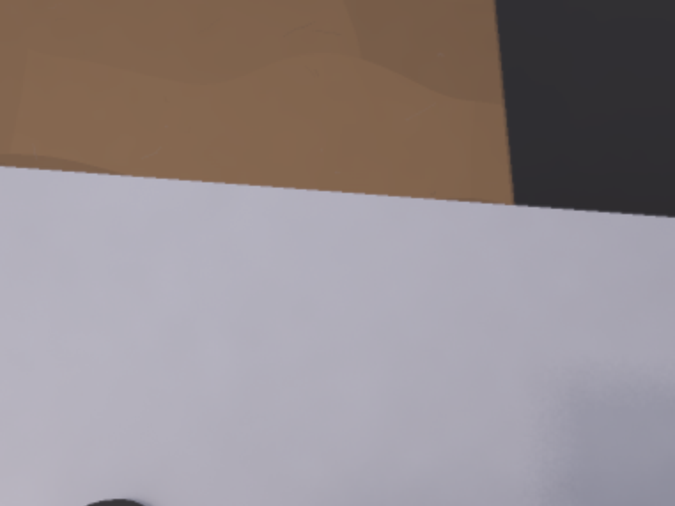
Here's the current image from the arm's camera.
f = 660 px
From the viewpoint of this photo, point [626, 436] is 21.2 cm away.
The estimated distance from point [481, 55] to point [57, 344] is 18.9 cm.
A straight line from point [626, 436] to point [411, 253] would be 8.7 cm long.
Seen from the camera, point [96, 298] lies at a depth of 20.0 cm.
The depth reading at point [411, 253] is 22.5 cm.
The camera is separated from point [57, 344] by 19.3 cm.
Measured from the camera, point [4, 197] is 20.9 cm away.
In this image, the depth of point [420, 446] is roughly 20.0 cm.
